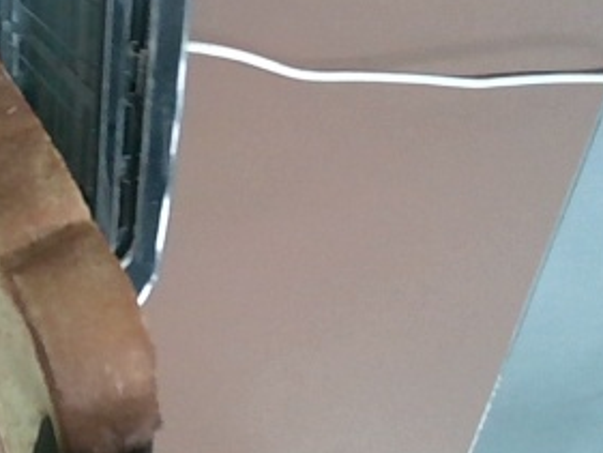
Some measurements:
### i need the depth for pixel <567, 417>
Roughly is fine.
approx. 268 cm

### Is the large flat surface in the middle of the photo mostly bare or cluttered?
Mostly bare

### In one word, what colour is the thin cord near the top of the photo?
White

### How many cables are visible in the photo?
There is one cable visible.

